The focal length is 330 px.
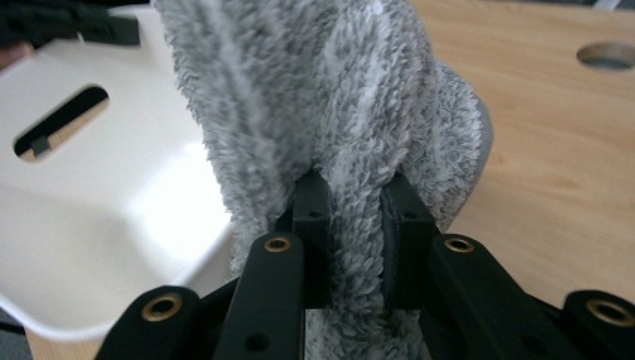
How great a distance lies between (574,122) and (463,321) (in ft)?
0.956

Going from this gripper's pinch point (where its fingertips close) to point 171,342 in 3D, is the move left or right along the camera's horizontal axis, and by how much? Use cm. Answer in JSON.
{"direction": "left", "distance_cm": 3.1}

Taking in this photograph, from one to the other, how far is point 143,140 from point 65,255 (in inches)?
4.92

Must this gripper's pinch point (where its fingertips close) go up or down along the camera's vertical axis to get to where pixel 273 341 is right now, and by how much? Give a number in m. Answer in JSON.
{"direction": "down", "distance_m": 0.017}

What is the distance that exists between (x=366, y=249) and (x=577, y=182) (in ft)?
0.752

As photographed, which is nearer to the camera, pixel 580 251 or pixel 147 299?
pixel 147 299

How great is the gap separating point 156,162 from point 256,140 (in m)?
0.300

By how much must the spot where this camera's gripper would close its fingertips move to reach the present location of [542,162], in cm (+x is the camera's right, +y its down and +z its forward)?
(16.6, -2.0, 13.8)

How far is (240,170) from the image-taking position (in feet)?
0.312

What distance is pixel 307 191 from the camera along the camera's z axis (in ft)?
0.293

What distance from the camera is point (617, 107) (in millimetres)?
266

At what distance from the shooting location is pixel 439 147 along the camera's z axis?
109 millimetres

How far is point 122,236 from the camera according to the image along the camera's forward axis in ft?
1.006

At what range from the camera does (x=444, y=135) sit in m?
0.110

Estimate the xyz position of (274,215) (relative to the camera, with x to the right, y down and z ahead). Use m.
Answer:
(-0.012, 0.010, 0.096)

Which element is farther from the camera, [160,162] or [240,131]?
[160,162]

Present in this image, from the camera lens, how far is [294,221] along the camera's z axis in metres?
0.078

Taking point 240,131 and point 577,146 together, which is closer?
point 240,131

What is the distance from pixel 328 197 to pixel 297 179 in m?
0.012

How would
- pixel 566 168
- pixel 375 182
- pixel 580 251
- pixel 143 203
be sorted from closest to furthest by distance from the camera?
pixel 375 182 < pixel 580 251 < pixel 566 168 < pixel 143 203

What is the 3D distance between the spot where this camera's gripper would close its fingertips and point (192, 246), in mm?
212

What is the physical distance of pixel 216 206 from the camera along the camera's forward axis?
305 millimetres

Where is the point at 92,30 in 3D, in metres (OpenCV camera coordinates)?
(-0.178, -0.118, 0.256)

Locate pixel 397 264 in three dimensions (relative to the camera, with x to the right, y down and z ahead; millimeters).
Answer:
(19, 21, 79)

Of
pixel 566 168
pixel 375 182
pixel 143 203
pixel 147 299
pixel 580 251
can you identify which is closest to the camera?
pixel 147 299

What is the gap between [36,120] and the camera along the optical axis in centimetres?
26.4

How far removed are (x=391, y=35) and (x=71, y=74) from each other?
0.965 ft
